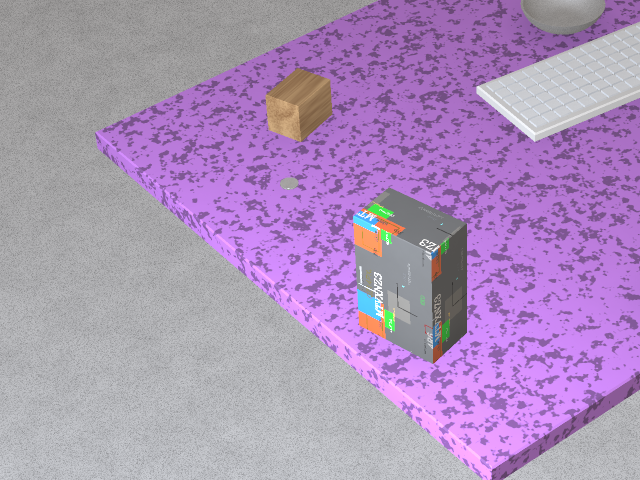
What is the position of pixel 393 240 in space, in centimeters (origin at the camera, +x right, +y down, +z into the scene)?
(7.7, 0.1, 173.7)

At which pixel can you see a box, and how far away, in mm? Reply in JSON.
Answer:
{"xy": [411, 274], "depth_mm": 1748}

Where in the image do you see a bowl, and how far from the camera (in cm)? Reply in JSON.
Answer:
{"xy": [563, 14], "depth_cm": 232.0}

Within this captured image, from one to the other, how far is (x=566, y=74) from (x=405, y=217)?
0.528 meters

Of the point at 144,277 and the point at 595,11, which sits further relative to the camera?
the point at 144,277

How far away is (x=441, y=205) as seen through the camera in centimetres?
201.8

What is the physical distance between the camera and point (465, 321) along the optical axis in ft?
6.002

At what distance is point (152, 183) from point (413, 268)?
1.573 ft

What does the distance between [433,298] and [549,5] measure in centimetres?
73.0

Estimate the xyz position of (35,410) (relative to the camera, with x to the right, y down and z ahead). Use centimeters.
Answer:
(-52.7, 31.6, 308.4)

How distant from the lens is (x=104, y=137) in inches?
85.22

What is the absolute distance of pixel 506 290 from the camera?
6.215 ft

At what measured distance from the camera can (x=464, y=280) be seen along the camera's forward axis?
1789mm

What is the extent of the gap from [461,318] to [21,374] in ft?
5.027

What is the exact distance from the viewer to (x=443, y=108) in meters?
2.172

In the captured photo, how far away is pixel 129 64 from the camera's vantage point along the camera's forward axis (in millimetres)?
3950

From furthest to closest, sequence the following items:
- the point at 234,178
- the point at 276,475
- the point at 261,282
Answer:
the point at 276,475 > the point at 234,178 > the point at 261,282

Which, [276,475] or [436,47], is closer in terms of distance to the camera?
[436,47]

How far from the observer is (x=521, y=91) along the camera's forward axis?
2.162 meters
